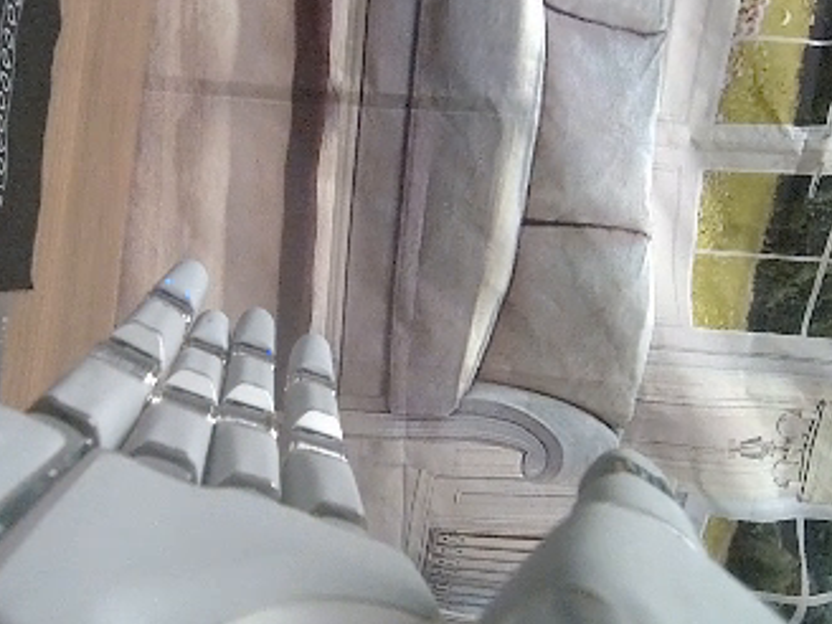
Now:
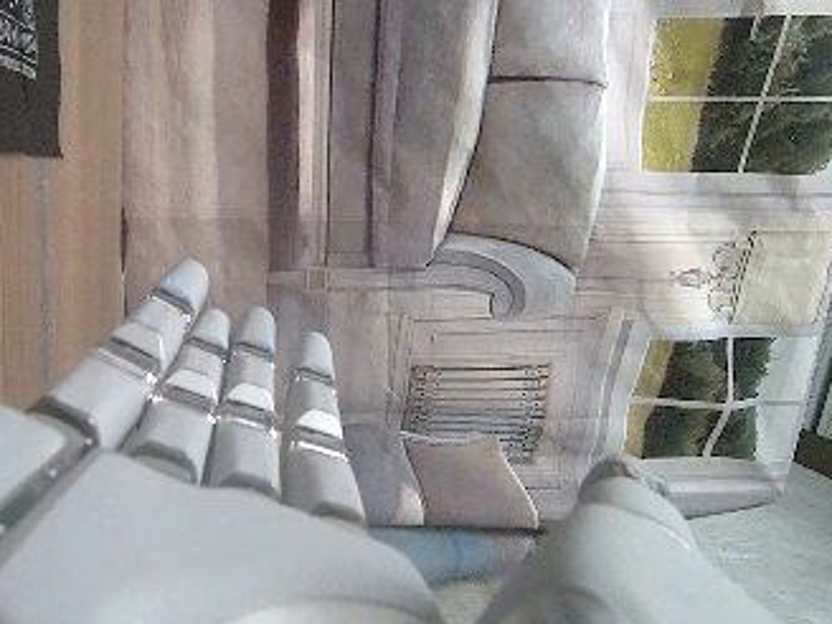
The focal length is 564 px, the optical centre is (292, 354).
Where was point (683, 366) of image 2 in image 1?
[747, 550]
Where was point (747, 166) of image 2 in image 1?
[811, 329]
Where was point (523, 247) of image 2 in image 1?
[561, 402]
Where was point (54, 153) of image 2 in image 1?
[21, 285]
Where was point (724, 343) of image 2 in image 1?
[793, 525]
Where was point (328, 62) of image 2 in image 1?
[350, 192]
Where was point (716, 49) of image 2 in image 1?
[771, 205]
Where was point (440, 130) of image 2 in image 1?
[468, 270]
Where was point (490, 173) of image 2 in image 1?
[524, 320]
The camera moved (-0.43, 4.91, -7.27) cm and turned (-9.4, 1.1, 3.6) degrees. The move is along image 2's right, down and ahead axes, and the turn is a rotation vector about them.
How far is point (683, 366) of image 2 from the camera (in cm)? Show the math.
Match in image 1: (747, 550)
Lens distortion: small, but non-square pixels can throw off triangulation
Depth ≈ 73.2 cm
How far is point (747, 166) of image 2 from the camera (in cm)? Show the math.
Match in image 1: (811, 329)
Lens distortion: small, but non-square pixels can throw off triangulation
Depth ≈ 67.0 cm
